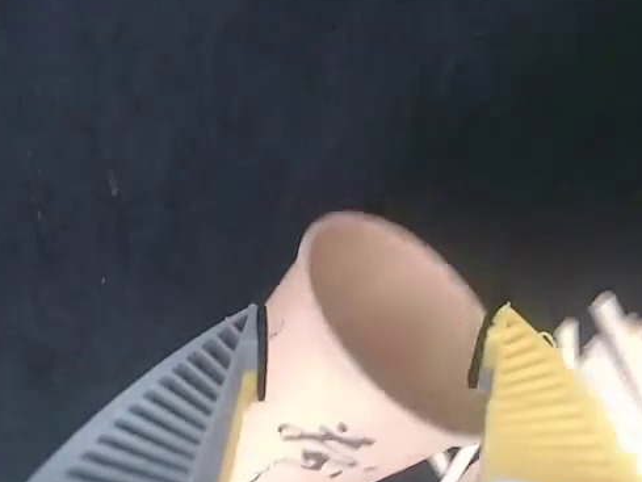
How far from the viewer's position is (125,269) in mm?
190

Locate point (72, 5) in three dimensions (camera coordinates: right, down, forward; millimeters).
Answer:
(-61, -58, 148)

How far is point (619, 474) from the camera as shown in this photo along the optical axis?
8.5 cm

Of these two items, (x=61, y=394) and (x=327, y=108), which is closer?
(x=327, y=108)

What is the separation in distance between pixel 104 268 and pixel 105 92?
0.191 feet

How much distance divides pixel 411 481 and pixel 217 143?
0.170 meters

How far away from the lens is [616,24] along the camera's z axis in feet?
0.492

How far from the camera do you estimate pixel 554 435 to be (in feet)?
0.304

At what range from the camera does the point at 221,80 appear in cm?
15.7

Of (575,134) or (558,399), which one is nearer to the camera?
(558,399)

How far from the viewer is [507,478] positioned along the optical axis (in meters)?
0.083

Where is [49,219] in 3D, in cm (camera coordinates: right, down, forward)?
(-8.2, -0.6, 18.1)

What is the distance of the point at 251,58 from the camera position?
0.154 meters

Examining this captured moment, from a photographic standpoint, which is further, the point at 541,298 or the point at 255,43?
the point at 541,298

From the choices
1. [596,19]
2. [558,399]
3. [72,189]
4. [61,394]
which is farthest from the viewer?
[61,394]

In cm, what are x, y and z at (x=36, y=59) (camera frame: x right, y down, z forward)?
(-7.4, -4.7, 15.6)

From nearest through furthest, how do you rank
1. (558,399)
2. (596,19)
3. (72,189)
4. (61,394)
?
(558,399), (596,19), (72,189), (61,394)

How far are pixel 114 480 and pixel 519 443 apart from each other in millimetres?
59

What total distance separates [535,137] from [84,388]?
6.92 inches

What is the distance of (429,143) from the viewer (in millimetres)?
166

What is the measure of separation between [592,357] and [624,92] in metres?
0.097

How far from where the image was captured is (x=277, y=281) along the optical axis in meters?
0.192

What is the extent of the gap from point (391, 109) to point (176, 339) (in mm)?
107
